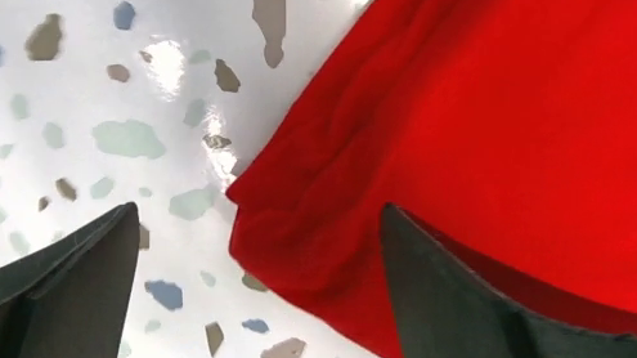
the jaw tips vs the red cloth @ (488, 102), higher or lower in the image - Lower.
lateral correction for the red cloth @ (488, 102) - Right.
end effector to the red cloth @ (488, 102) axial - 0.044 m.
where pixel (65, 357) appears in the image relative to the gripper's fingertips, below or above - Below.
